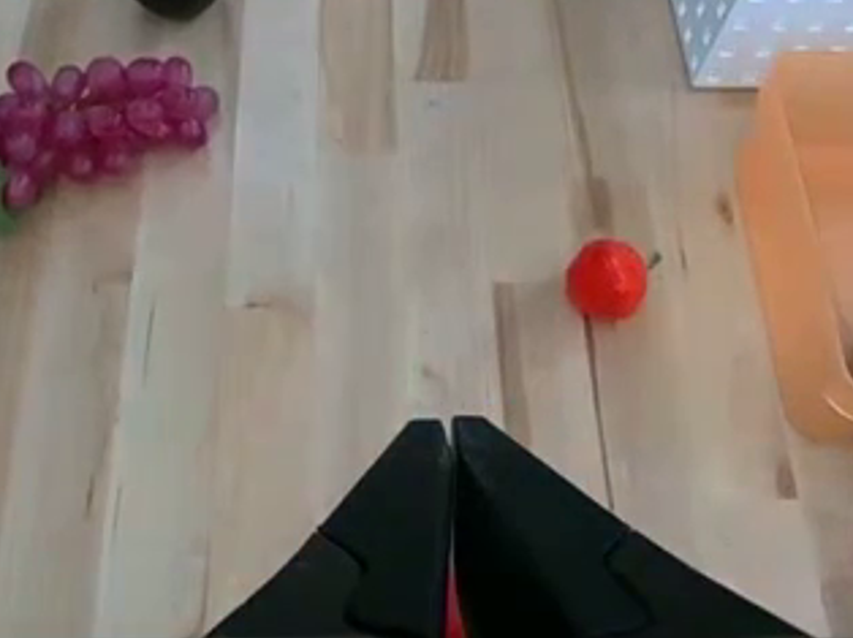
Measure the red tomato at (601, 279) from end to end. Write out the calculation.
Real span ≈ 3.7 cm
Edges: (566, 279), (647, 279)
Span in pixels = 647 - 566 = 81 px
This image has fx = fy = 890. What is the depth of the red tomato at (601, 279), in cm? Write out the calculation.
Depth = focal length * real span / span in pixels = 890 * 3.7 / 81 = 40.7 cm
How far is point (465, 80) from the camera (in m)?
0.498
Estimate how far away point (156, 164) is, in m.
0.464
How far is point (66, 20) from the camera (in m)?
0.508
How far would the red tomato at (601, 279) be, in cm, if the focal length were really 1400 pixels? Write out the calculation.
Depth = focal length * real span / span in pixels = 1400 * 3.7 / 81 = 64.0 cm
